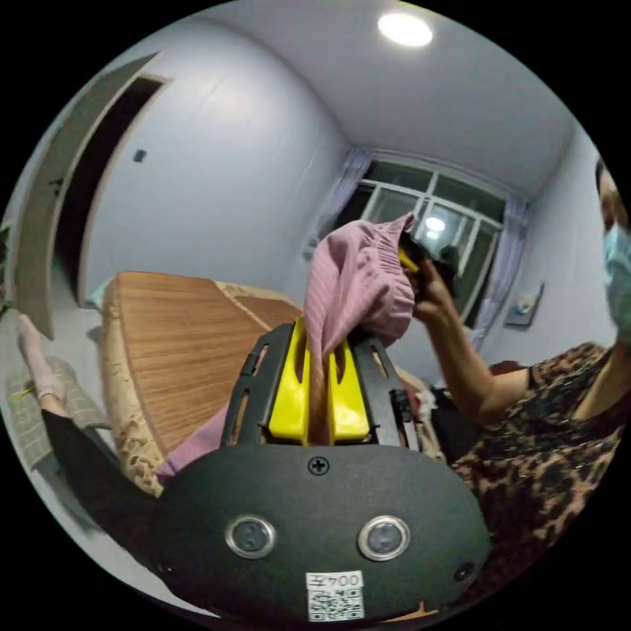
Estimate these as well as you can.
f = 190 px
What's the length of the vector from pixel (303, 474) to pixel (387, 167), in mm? Approximately 3775 millimetres.
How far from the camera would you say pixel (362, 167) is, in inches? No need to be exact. Approximately 95 inches.
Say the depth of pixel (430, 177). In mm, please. Approximately 2084 millimetres.
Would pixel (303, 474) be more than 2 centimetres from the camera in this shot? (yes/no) Yes.
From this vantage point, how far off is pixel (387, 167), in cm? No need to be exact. Approximately 239 centimetres.
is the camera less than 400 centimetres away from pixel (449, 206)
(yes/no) Yes.
